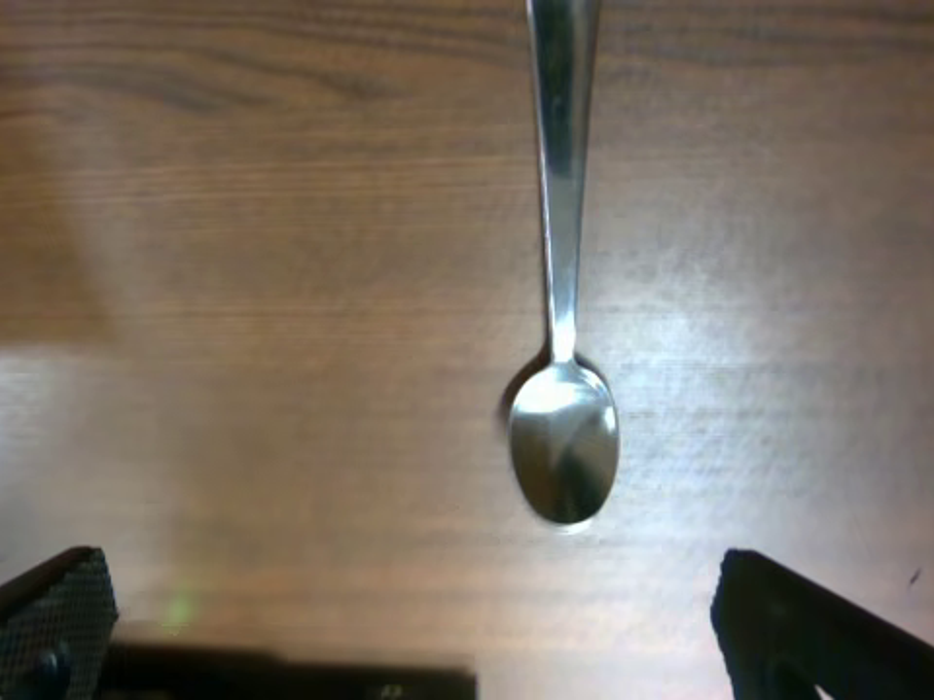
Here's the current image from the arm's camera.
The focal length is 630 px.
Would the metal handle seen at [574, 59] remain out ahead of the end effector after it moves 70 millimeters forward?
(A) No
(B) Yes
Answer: B
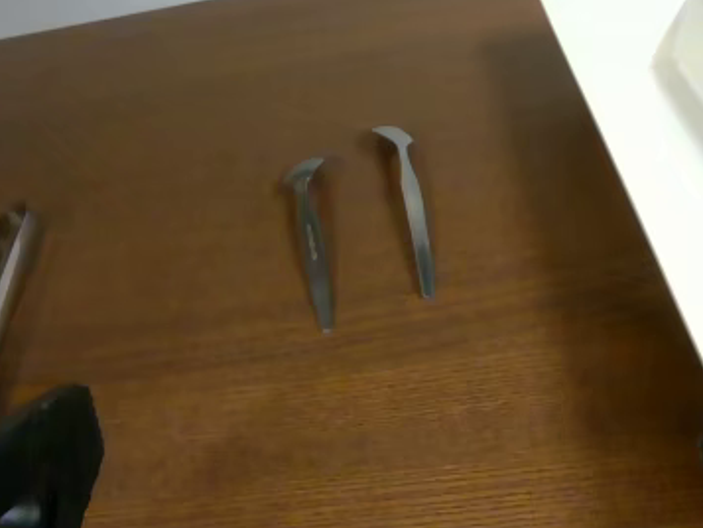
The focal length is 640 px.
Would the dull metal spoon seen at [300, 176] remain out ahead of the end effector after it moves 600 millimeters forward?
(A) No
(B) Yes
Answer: A
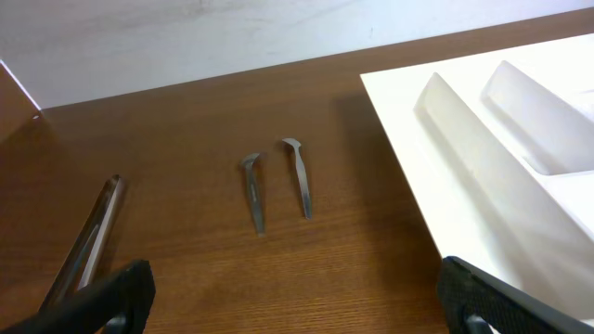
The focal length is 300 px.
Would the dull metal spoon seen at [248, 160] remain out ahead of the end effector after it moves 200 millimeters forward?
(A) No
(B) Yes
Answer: B
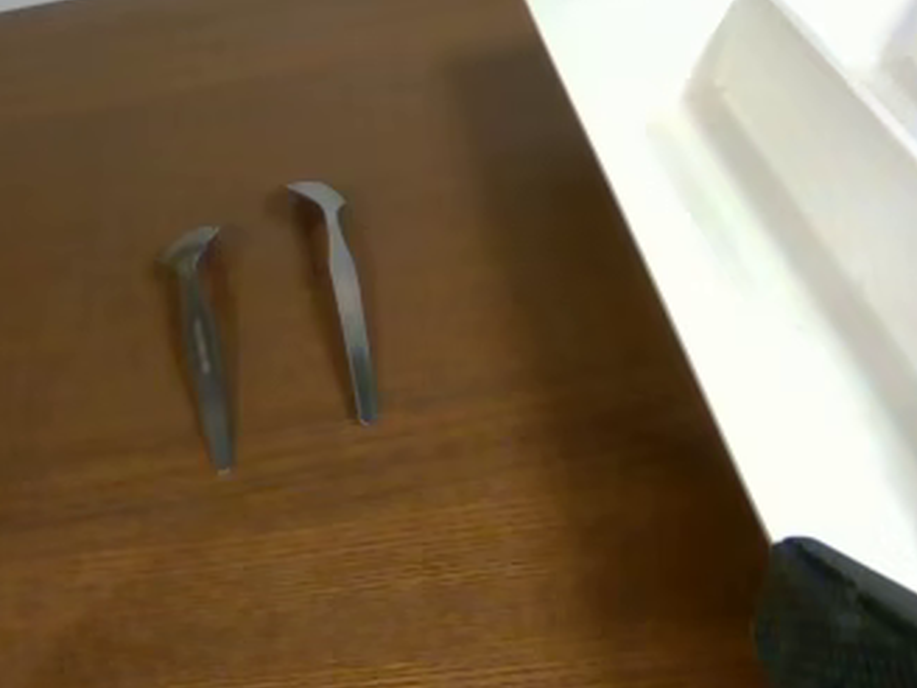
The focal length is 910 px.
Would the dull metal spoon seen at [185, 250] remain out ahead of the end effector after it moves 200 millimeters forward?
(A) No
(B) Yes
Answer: B
